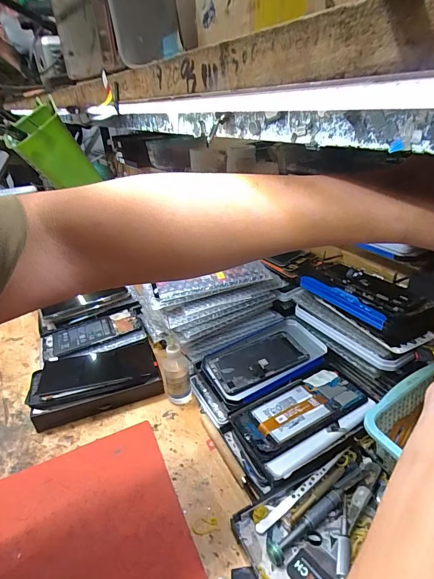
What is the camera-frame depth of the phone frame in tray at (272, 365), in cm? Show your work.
Opposite edges: (214, 386), (314, 336)
Real size across the line of sight ≈ 16.7 cm
Size in pixels = √((314 − 214)² + (386 − 336)²) = 112 px
Focal length ≈ 340 px
Depth = focal length × real size ÷ size in pixels = 340 × 16.7 ÷ 112 = 50.7 cm
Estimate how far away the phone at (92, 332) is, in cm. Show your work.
Opposite edges: (42, 349), (139, 318)
Real size across the line of sight ≈ 18.0 cm
Size in pixels = √((139 − 42)² + (349 − 318)²) = 102 px
Depth = focal length × real size ÷ size in pixels = 340 × 18.0 ÷ 102 = 60.0 cm
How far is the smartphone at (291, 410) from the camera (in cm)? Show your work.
Opposite edges: (244, 441), (348, 380)
Real size across the line of sight ≈ 15.2 cm
Size in pixels = √((348 − 244)² + (441 − 380)²) = 121 px
Depth = focal length × real size ÷ size in pixels = 340 × 15.2 ÷ 121 = 42.7 cm
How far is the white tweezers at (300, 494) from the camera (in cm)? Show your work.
Opposite edges: (259, 534), (348, 457)
Real size across the line of sight ≈ 12.5 cm
Size in pixels = √((348 − 259)² + (534 − 457)²) = 118 px
Depth = focal length × real size ÷ size in pixels = 340 × 12.5 ÷ 118 = 36.0 cm
